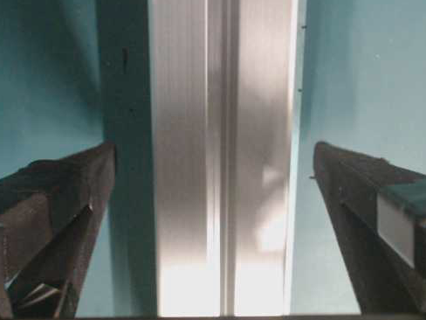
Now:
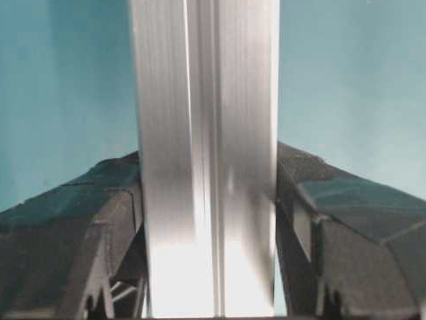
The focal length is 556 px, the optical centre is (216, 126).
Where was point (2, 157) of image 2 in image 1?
out of view
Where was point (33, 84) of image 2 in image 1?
out of view
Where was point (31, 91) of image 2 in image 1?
out of view
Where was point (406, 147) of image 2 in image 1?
out of view
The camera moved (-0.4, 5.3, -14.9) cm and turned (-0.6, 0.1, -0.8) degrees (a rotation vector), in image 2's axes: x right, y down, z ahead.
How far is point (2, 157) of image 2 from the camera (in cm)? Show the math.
Same point in image 1: out of view, so can't triangulate
Estimated depth: about 34.2 cm
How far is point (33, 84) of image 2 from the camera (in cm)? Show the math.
Same point in image 1: out of view, so can't triangulate
Estimated depth: about 33.3 cm
